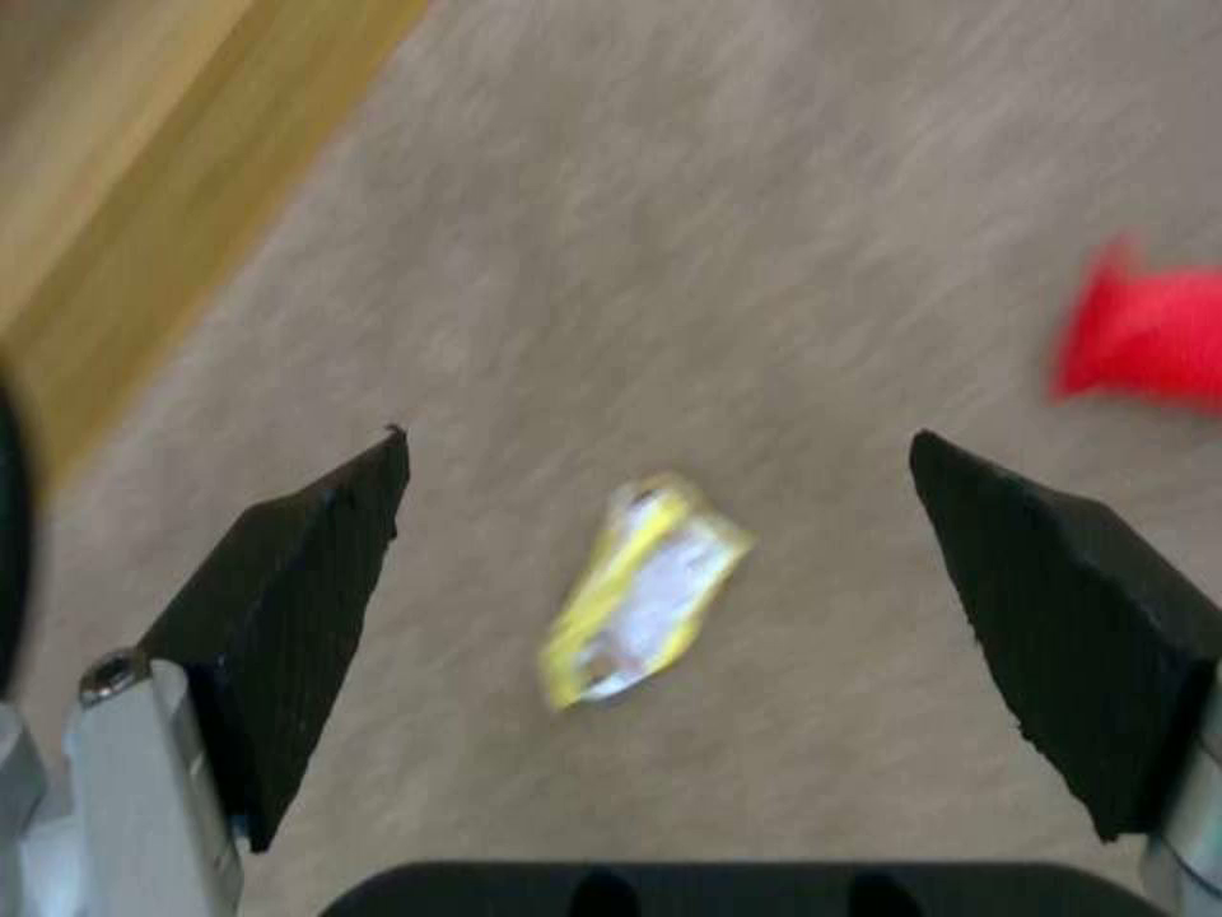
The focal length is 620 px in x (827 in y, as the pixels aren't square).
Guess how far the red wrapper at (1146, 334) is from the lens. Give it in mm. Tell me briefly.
Roughly 263 millimetres.
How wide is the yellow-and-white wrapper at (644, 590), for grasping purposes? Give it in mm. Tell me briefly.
Best guess: 63 millimetres.
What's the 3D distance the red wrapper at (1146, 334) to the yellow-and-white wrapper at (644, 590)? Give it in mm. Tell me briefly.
About 236 millimetres apart.
